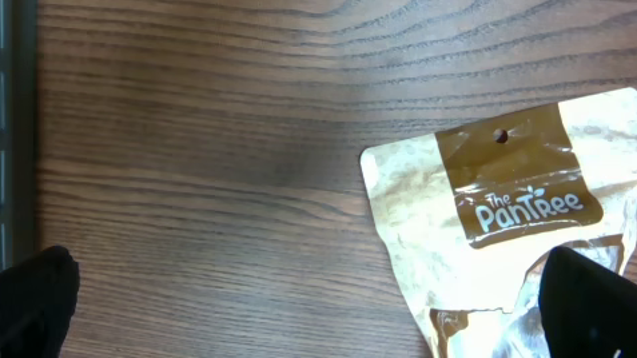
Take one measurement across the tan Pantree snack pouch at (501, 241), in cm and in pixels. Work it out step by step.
Actual size ≈ 14.6 cm
Edges: (393, 268), (635, 208)
Size in pixels = √((635 - 393)² + (268 - 208)²) = 249 px
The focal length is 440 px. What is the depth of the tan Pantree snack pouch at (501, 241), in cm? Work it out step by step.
Depth = focal length · actual size / size in pixels = 440 · 14.6 / 249 = 25.8 cm
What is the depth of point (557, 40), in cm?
23.5
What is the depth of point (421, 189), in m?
0.250
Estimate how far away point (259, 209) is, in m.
0.253
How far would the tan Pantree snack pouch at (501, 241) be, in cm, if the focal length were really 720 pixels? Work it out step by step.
Depth = focal length · actual size / size in pixels = 720 · 14.6 / 249 = 42.2 cm
